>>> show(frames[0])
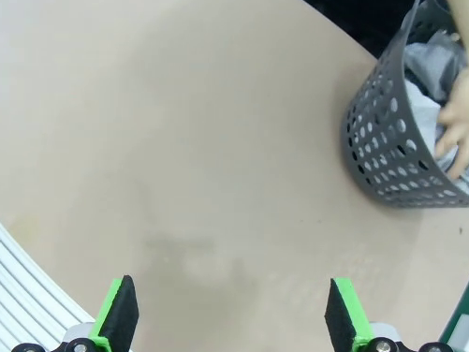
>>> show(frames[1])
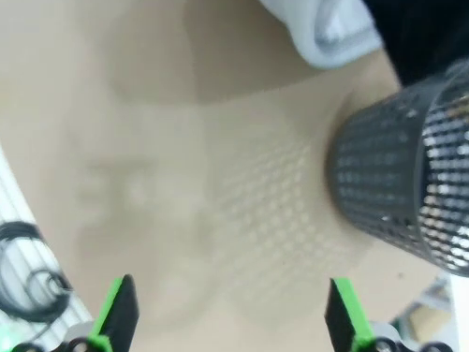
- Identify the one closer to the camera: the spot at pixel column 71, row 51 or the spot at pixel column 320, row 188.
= spot at pixel column 71, row 51
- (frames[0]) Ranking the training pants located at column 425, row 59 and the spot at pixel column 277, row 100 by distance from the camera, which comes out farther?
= spot at pixel column 277, row 100
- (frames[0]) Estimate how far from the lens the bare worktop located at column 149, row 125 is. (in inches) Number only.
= 17.5
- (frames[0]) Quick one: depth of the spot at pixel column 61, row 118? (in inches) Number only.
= 16.8
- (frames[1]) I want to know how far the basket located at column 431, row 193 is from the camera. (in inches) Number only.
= 19.3
